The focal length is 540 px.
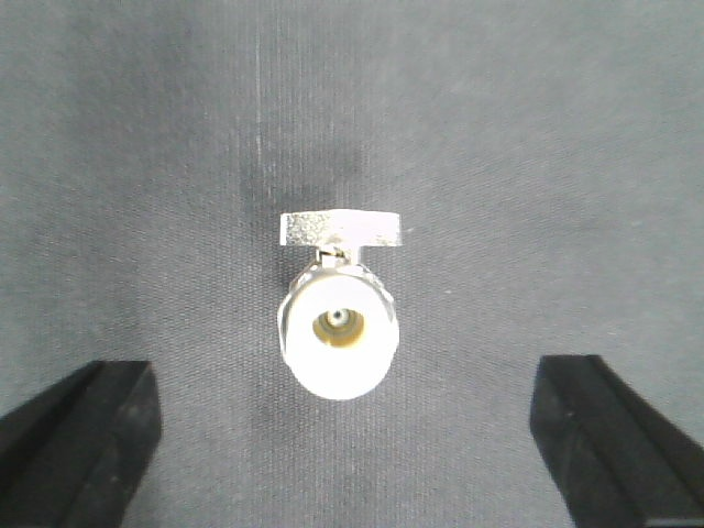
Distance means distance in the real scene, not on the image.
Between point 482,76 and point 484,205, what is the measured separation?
0.059m

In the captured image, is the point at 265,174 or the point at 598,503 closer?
the point at 598,503

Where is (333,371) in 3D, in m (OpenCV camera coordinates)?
(-0.002, 0.043, 0.182)

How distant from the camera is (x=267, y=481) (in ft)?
0.871

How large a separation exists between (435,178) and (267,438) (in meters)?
0.148

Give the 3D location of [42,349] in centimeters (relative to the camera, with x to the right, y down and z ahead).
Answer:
(-13.8, 5.0, 25.6)

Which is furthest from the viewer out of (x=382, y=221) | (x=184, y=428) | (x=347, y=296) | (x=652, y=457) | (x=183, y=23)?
(x=184, y=428)

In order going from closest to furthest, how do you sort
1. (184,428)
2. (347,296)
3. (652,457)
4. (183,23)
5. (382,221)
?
(652,457) < (347,296) < (382,221) < (183,23) < (184,428)

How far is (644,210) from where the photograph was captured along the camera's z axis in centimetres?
26.0

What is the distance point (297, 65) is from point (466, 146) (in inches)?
3.41

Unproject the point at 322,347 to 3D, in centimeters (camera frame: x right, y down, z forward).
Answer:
(-0.5, 3.6, 18.5)

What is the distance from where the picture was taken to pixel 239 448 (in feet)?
0.865

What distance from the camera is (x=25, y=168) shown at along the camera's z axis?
9.68 inches

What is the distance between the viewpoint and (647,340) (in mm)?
268

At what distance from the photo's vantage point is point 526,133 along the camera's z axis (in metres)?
0.256

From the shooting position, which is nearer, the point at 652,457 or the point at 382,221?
the point at 652,457

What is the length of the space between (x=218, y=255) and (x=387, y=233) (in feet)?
0.289

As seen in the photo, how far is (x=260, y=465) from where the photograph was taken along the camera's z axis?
0.265 m

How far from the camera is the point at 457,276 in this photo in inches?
10.32

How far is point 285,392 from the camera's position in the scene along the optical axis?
0.863 feet

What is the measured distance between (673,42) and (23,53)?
290 millimetres

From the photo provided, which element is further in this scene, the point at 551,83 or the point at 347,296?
the point at 551,83

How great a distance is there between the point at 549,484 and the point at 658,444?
0.708 ft
